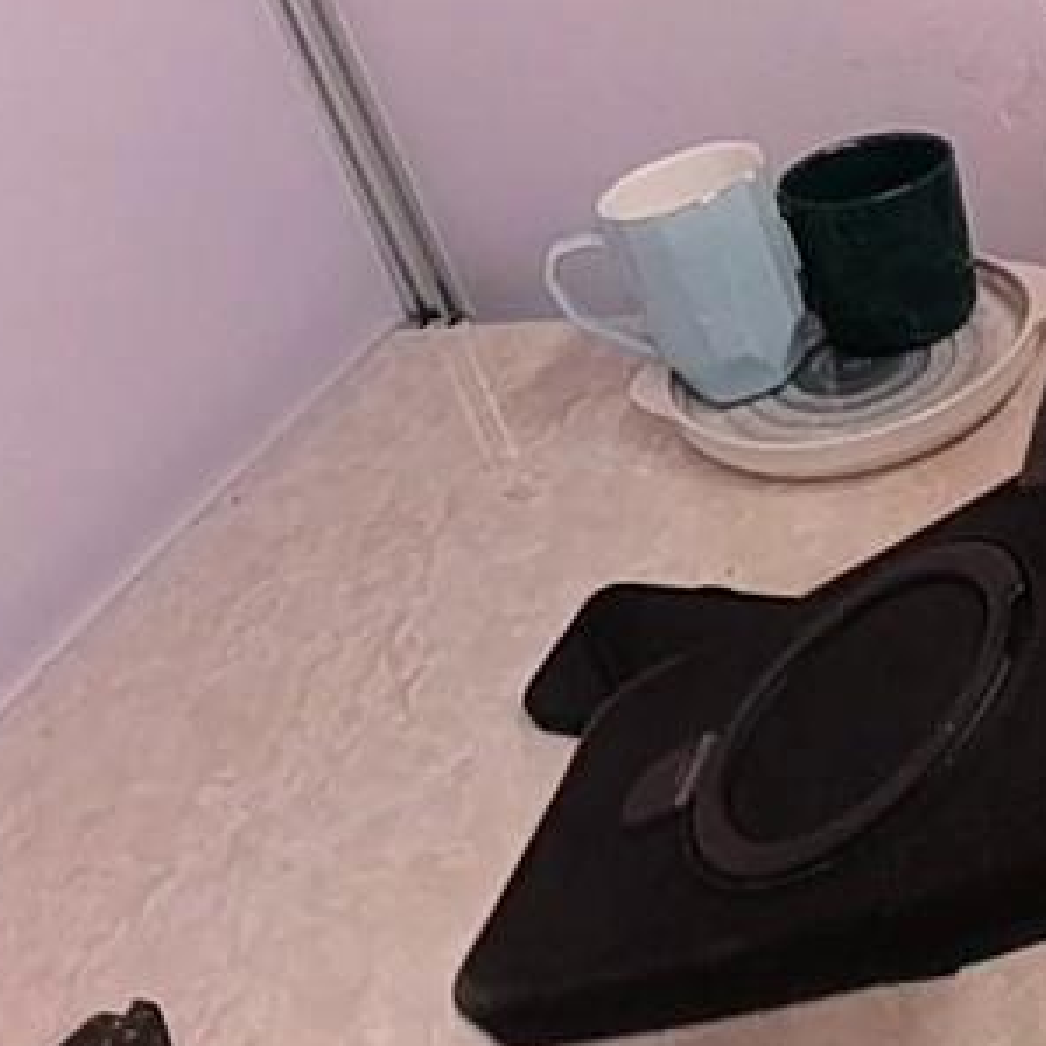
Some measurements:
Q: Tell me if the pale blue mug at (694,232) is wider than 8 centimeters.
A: yes
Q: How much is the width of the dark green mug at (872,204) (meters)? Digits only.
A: 0.081
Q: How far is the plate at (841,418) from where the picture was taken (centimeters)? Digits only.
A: 56.8
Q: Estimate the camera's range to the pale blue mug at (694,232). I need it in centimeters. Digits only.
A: 54.3
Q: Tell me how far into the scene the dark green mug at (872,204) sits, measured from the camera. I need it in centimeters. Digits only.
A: 54.7
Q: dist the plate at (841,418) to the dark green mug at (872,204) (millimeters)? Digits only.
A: 100
